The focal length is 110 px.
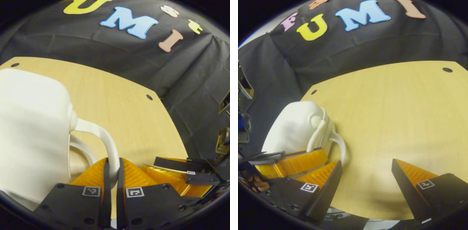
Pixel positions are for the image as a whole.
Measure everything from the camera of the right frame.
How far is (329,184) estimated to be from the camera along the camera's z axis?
79mm

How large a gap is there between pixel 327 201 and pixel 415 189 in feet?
0.27

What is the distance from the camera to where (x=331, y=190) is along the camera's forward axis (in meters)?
0.08

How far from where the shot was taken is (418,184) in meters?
0.06

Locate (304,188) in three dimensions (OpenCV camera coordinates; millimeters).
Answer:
(-42, 66, 59)

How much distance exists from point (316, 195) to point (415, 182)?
9.0cm

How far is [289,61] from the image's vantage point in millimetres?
712

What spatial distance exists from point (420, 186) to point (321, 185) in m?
0.09

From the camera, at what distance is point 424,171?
80mm

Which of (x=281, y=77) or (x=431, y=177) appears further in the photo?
(x=281, y=77)

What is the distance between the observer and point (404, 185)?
0.08 meters

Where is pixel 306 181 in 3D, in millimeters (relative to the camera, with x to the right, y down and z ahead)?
(-49, 72, 76)

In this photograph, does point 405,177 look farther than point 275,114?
No

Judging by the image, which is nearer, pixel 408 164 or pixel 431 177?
pixel 431 177

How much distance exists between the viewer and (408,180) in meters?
0.07

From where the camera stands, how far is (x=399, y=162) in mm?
115

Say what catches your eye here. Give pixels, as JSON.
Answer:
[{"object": "table", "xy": [409, 111]}]

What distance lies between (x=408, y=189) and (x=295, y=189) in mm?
104
